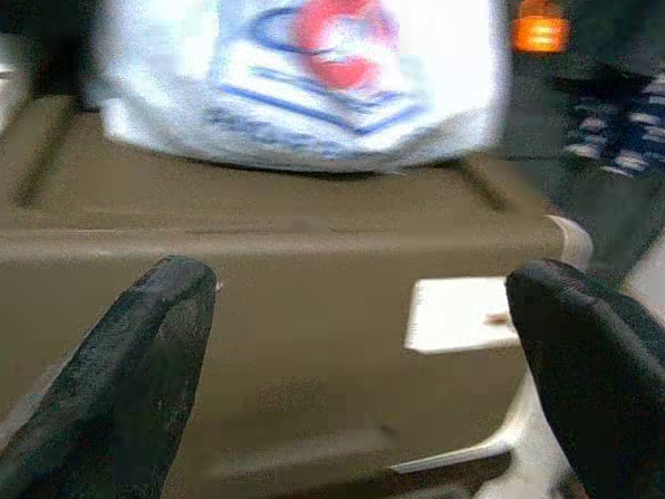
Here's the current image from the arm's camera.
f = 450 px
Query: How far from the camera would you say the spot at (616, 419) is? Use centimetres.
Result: 6.8 cm.
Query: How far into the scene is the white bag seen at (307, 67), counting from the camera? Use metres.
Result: 0.282 m.
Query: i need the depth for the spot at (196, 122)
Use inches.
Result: 11.5 in.
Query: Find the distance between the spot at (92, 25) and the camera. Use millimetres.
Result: 297 mm.
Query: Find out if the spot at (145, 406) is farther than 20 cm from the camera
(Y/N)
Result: N.
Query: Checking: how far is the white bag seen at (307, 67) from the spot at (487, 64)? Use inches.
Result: 6.4 in.
